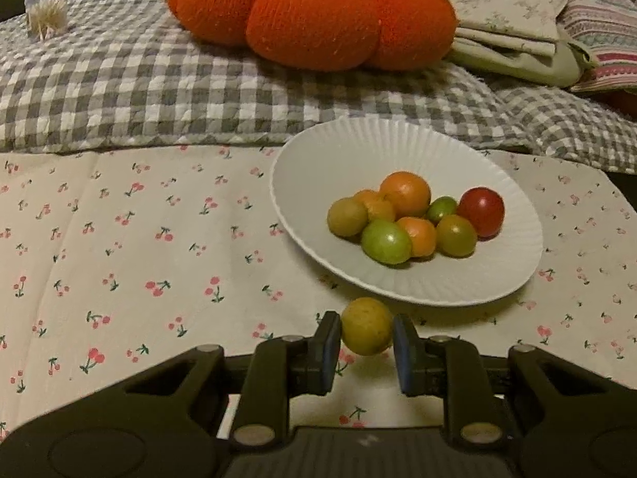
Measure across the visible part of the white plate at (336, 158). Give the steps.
Actual size ~ 20.8 cm
Edges: (276, 157), (535, 267)
Size in pixels = sqrt((535 - 276)**2 + (267 - 157)**2) = 281 px
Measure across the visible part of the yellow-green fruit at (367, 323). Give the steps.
Actual size ~ 2.4 cm
Edges: (367, 297), (367, 355)
Size in pixels = 355 - 297 = 58 px
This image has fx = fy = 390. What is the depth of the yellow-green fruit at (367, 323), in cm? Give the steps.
Depth = focal length * actual size / size in pixels = 390 * 2.4 / 58 = 16.1 cm
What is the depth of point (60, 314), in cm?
18.7
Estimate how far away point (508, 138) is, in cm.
42.2
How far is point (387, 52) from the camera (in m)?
0.368
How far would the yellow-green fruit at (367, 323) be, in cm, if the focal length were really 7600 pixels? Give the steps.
Depth = focal length * actual size / size in pixels = 7600 * 2.4 / 58 = 314.5 cm
